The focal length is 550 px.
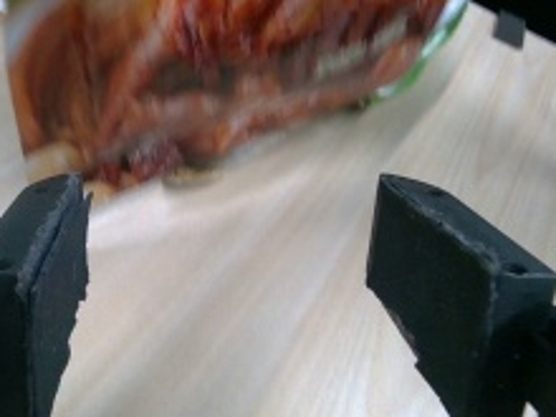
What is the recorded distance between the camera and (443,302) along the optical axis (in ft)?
0.290

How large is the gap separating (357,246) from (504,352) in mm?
156

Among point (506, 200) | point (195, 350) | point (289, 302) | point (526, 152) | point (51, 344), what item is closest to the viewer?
point (51, 344)

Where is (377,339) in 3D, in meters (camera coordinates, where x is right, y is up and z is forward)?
(0.035, -0.047, 0.211)

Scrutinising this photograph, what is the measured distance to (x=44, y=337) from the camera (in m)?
0.072

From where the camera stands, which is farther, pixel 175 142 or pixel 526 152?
pixel 526 152

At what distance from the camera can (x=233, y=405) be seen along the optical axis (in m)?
0.175

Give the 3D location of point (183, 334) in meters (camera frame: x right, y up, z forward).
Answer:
(-0.032, -0.042, 0.183)

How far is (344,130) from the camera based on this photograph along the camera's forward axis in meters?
0.282

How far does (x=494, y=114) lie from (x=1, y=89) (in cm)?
27.0

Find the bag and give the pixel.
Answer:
[241, 16]

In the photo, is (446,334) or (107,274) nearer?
(446,334)

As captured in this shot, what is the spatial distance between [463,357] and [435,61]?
0.304 meters

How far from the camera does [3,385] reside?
67 millimetres

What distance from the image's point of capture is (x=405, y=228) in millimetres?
97

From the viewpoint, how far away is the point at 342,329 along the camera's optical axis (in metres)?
0.208

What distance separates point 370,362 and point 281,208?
0.227ft

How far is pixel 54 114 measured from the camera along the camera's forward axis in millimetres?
153
